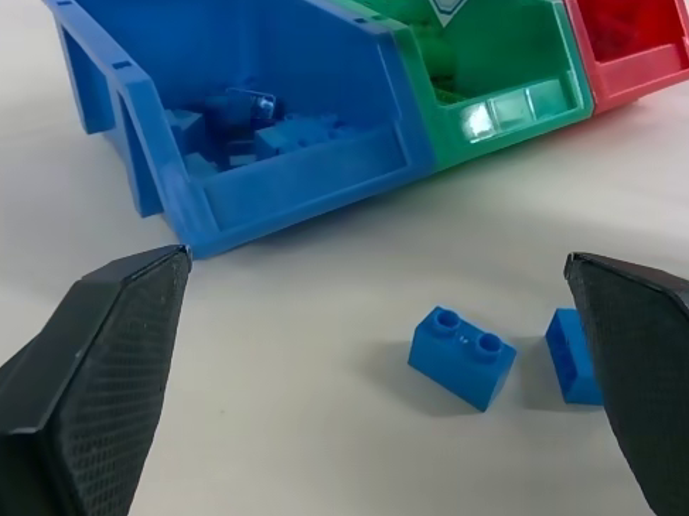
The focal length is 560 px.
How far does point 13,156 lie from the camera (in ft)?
0.960

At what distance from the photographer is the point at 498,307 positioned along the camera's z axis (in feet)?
0.726

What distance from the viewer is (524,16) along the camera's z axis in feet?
1.087

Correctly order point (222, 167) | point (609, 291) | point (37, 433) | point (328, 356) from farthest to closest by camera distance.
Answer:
point (222, 167) > point (328, 356) > point (609, 291) > point (37, 433)

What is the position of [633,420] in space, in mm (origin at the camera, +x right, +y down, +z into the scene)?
(42, 23, 81)

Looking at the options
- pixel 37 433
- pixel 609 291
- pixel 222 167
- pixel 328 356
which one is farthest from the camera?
pixel 222 167

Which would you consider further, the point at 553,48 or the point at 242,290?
the point at 553,48

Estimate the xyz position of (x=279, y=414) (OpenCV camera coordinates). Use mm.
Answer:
(-21, 50, 179)

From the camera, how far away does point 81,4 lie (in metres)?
0.272

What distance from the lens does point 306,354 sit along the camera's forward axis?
0.653 feet

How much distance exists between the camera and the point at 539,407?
18.7cm

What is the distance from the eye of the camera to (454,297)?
22.5 centimetres

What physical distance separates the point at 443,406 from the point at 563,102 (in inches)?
8.14

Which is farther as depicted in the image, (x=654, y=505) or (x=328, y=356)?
(x=328, y=356)

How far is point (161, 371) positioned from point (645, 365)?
0.233ft

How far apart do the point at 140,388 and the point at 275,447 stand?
0.326ft

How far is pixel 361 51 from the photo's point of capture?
25.7 centimetres

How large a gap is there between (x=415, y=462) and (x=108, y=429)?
0.390ft

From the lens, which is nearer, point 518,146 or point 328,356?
point 328,356

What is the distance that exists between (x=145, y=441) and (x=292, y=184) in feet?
0.516

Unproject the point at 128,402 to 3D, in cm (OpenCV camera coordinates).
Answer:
(-2.8, 1.9, 7.4)

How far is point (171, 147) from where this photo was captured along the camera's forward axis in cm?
20.5

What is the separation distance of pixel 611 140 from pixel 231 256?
0.798 ft
